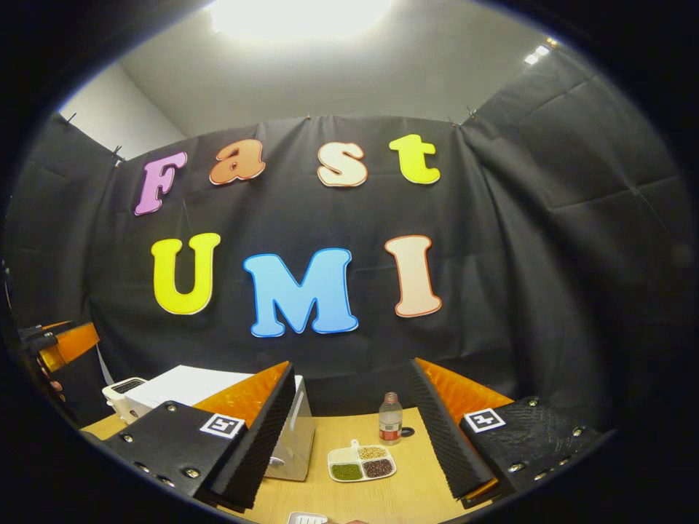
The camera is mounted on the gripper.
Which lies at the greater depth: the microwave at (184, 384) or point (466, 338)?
Point (466, 338) is more distant.
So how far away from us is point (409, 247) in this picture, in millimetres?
I'd say 786 millimetres.
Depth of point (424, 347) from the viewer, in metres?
0.726 metres or so.
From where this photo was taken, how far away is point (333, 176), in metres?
I'd estimate 0.795 metres.
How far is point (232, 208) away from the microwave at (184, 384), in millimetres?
Roughly 647 millimetres in a straight line.
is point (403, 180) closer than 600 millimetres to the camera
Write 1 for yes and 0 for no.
0
